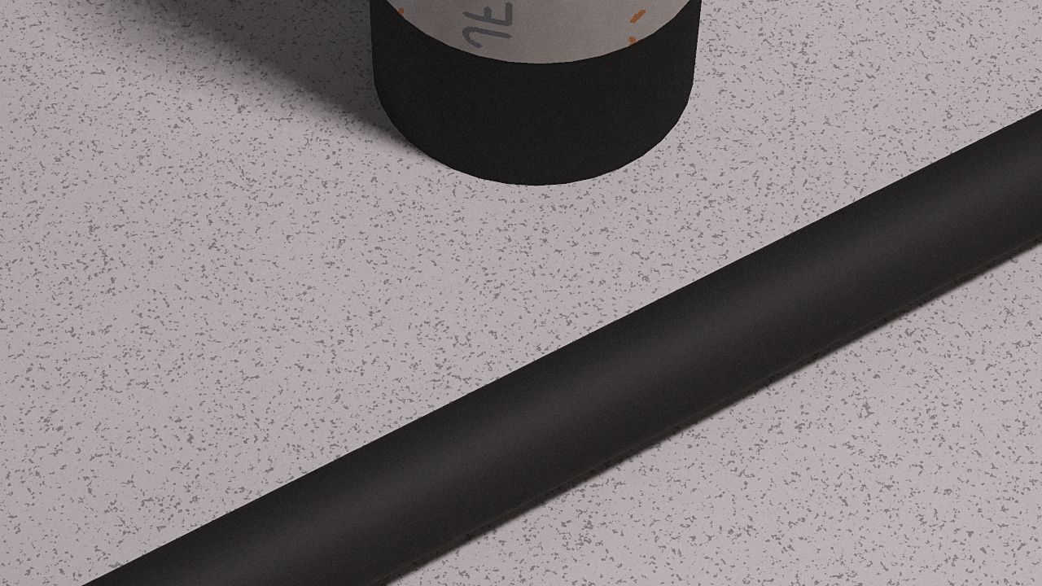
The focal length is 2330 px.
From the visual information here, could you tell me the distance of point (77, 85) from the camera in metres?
0.546

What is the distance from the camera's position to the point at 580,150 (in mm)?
522

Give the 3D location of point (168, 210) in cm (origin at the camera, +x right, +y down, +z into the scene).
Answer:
(-7.9, -1.9, 52.3)

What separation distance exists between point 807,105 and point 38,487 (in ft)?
0.648

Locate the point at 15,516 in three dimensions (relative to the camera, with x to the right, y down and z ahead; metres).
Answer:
(-0.102, 0.045, 0.472)

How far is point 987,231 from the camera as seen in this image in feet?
1.631

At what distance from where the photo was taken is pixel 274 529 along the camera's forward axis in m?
0.441

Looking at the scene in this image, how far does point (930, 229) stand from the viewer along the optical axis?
1.613 feet

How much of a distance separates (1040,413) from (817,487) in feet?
0.171

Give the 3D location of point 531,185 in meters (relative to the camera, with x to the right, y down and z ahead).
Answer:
(0.002, -0.024, 0.529)

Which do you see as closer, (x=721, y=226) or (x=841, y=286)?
(x=841, y=286)

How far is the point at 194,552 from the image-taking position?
43.8 centimetres

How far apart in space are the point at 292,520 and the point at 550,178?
0.394 ft

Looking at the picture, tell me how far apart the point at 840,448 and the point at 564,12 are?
0.107 metres

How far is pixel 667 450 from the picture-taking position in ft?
1.590

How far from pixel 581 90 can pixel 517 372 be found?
0.236 ft

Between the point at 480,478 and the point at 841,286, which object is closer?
the point at 480,478

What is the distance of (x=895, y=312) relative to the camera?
50.8 centimetres

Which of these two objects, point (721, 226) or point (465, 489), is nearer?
point (465, 489)

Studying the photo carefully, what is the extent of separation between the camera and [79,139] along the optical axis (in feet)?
1.757

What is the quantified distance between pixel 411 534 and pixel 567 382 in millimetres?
44

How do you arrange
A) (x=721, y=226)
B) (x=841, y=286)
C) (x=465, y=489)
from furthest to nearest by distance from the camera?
(x=721, y=226)
(x=841, y=286)
(x=465, y=489)

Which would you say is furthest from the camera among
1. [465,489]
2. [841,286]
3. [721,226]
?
[721,226]
